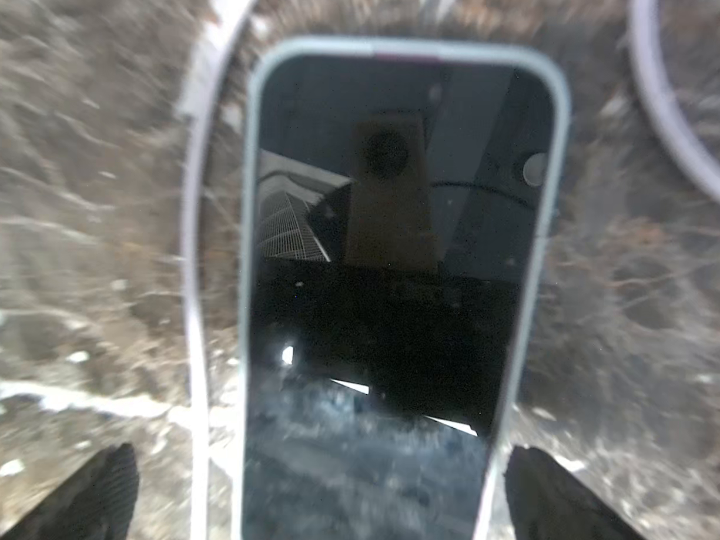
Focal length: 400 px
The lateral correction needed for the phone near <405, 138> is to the right.
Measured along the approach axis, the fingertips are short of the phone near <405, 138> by 4.0 centimetres.
